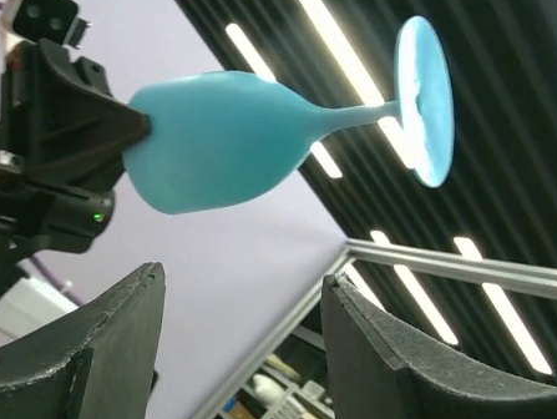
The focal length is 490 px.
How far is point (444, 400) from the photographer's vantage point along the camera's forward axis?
58 mm

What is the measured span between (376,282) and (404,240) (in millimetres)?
855

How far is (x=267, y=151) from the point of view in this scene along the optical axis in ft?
0.832

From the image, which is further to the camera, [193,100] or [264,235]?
[264,235]

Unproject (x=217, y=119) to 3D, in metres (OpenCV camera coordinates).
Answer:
(-0.032, -0.047, 0.252)

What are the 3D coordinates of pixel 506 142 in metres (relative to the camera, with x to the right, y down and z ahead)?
(0.994, -0.291, 2.203)

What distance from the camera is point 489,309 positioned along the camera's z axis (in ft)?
11.138

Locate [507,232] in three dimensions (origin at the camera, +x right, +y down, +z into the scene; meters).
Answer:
(1.190, 0.122, 2.617)

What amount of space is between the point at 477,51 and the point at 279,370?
4.584m

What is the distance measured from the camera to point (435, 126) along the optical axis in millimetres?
220

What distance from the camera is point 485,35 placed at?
191.5cm

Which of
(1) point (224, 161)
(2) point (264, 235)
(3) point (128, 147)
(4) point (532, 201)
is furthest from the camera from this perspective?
(4) point (532, 201)

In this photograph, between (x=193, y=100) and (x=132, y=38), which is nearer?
(x=193, y=100)

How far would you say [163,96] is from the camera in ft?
0.888

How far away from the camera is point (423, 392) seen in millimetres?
65

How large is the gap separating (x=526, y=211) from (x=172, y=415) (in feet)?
6.772

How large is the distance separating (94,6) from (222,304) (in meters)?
0.589

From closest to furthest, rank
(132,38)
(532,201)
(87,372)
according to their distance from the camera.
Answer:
(87,372) < (132,38) < (532,201)

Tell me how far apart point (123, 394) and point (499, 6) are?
1991 millimetres

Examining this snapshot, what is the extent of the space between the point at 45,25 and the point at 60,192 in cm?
12.8

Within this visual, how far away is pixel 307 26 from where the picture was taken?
2518mm

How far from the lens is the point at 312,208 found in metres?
1.051

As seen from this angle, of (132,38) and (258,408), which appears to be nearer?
(132,38)
